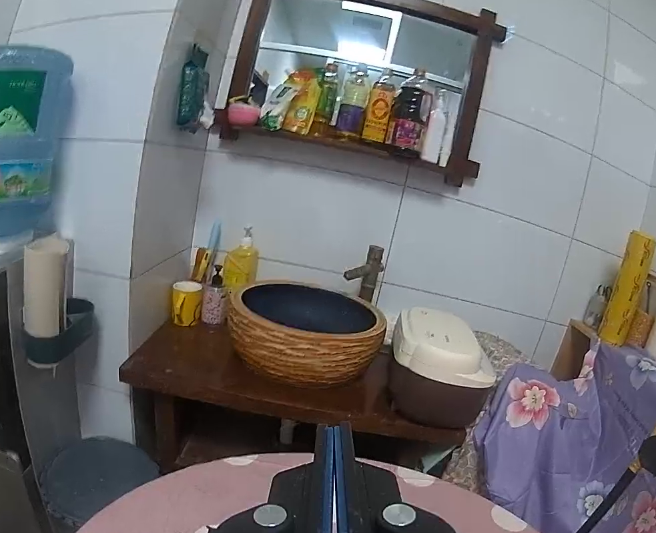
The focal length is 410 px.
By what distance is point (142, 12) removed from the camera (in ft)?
2.352

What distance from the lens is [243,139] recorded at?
117.5 cm

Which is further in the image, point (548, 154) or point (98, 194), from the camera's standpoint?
point (548, 154)

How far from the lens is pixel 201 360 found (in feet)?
3.043

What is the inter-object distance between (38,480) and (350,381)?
0.819 m

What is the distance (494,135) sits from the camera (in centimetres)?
116.1

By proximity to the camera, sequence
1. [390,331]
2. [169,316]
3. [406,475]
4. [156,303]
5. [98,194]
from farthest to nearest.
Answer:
[390,331] > [169,316] > [156,303] > [98,194] > [406,475]

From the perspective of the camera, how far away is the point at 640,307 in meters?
1.022

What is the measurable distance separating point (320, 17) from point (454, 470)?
1.308m

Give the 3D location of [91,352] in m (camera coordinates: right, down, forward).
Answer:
(-0.590, 0.194, 0.882)

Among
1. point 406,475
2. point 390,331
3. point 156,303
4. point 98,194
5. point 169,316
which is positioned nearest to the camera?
point 406,475

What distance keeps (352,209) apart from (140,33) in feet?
2.529

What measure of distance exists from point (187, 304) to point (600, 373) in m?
1.232

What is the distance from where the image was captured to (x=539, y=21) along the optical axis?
1065 millimetres

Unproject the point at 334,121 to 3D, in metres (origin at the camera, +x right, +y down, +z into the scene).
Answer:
(0.016, -0.403, 1.086)

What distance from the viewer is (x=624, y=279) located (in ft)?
3.330

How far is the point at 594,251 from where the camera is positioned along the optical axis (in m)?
1.228

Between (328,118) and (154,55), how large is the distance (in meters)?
0.511

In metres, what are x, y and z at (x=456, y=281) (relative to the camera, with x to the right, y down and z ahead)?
(0.409, 0.042, 1.262)

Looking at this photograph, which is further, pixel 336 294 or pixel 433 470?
pixel 336 294

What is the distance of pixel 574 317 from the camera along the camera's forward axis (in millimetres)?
1280

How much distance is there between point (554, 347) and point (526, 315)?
0.191 metres

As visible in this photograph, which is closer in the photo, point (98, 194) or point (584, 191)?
point (98, 194)
